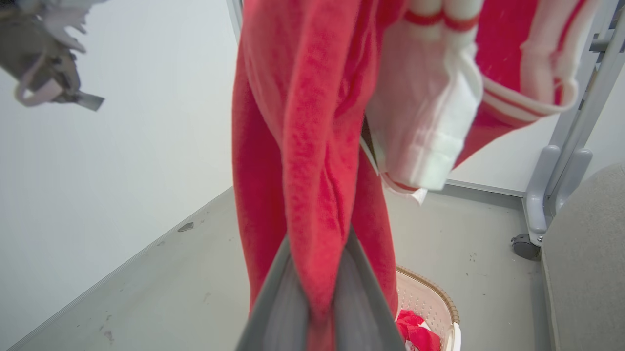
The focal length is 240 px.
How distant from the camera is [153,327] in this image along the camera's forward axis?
57.0 cm

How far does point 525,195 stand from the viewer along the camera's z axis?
67.8cm

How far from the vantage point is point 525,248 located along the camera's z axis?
58.3 centimetres

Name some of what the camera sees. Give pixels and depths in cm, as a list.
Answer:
- basket (431, 293): 41.5 cm

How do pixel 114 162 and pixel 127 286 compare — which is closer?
pixel 114 162

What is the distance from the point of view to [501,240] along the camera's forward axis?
64.6 centimetres

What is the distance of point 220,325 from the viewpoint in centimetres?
55.6

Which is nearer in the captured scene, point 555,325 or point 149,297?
point 555,325

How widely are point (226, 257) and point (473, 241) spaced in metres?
0.72

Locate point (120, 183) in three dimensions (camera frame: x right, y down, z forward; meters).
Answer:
(-0.498, 0.022, 0.612)

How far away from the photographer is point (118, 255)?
644 mm

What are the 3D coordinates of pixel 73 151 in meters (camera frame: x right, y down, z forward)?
(-0.538, -0.053, 0.521)

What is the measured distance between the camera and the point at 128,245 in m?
0.66

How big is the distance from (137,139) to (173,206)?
229 mm

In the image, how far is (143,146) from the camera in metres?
0.64

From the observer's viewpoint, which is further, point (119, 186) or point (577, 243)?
point (119, 186)

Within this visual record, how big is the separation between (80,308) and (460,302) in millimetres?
989

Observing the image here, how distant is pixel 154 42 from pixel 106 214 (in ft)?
1.51
